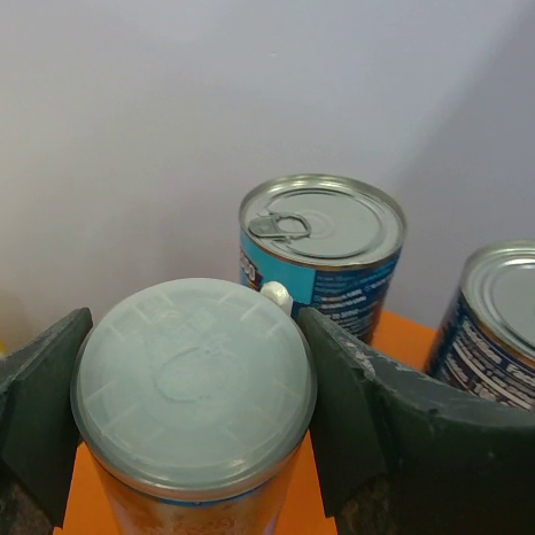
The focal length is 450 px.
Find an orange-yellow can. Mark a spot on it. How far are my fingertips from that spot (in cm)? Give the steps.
Where the fingertips would meet: at (194, 316), depth ≈ 14.9 cm
Orange-yellow can: at (193, 392), depth ≈ 11.4 cm
Ahead = object depth - fingertip depth = 11.4 - 14.9 = -3.5 cm
Right of the fingertips ≈ 0.0 cm
Down from the fingertips ≈ 1.5 cm
Total distance = √(ahead² + right² + down²) = √((-3.5)² + 0.0² + 1.5²) = 3.8 cm
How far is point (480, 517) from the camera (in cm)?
5.9
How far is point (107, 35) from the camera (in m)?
0.31
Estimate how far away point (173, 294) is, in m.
0.14
